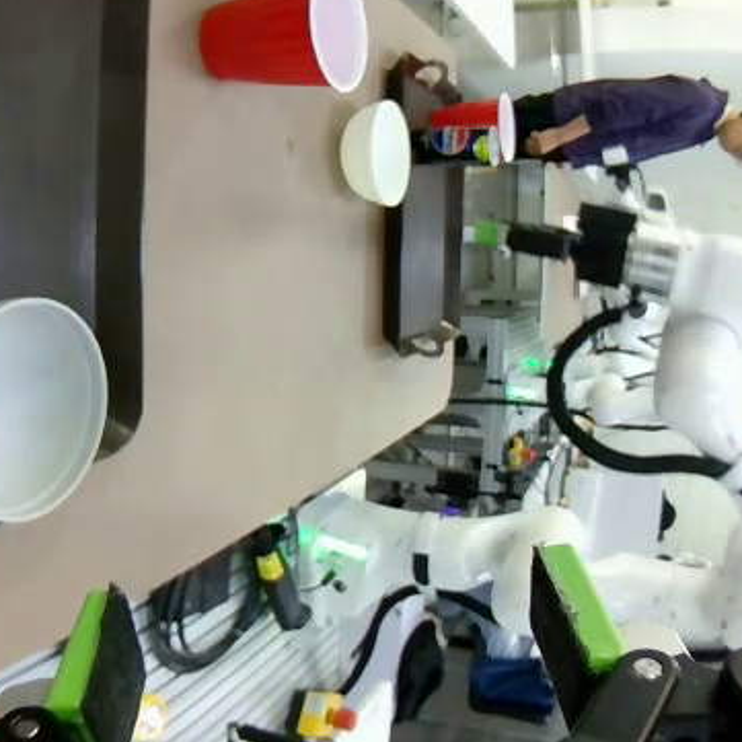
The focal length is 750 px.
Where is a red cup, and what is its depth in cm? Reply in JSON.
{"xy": [297, 31], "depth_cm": 49.4}
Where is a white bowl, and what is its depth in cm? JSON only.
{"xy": [15, 381], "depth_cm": 40.5}
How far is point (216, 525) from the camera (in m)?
0.627
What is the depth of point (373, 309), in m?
0.910
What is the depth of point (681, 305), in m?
0.643
